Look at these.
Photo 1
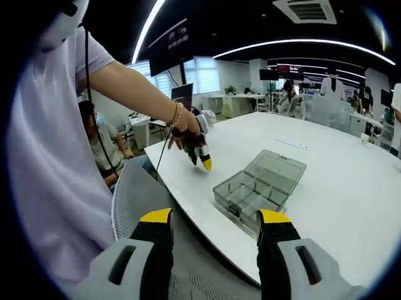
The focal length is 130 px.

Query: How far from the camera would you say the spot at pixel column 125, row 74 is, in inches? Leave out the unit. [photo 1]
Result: 8.0
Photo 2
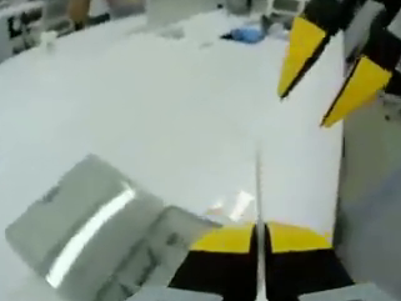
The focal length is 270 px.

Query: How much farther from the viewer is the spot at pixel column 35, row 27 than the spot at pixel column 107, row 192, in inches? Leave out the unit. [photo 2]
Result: 73.2
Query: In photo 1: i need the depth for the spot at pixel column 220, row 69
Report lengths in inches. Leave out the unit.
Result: 191.7
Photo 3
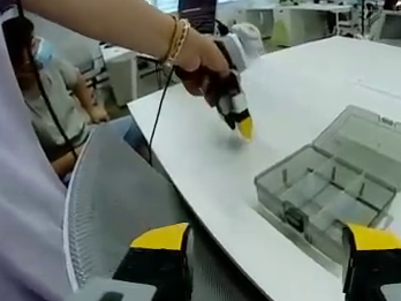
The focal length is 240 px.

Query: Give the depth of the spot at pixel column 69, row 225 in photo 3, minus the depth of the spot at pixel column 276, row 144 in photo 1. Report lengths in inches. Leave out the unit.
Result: -17.3
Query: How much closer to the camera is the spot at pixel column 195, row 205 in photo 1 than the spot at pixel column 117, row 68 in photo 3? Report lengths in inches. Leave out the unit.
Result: 87.6
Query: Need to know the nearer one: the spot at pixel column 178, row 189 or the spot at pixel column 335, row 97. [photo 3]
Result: spot at pixel column 178, row 189
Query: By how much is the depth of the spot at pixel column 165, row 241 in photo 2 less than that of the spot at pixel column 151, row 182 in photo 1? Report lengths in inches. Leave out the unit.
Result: 2.3
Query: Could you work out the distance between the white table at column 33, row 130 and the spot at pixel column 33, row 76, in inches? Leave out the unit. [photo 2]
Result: 13.1
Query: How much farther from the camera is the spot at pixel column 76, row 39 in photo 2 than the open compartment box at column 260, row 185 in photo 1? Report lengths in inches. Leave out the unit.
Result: 26.7
